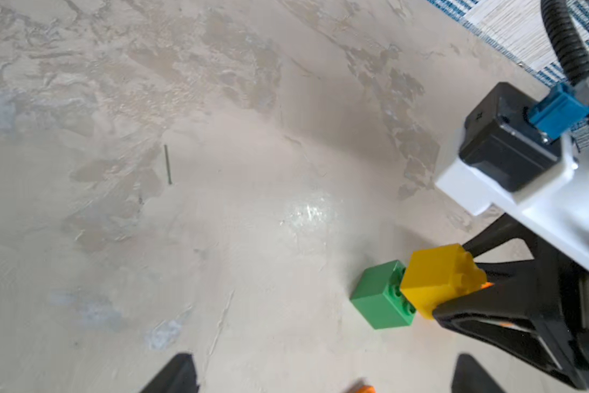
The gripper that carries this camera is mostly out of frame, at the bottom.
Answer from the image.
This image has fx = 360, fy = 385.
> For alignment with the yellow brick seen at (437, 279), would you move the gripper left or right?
My answer: right.
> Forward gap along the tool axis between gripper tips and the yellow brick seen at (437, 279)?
Roughly 11.2 cm.
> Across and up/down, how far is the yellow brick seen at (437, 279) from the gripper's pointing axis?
Go 7.0 cm to the right and 7.4 cm down.
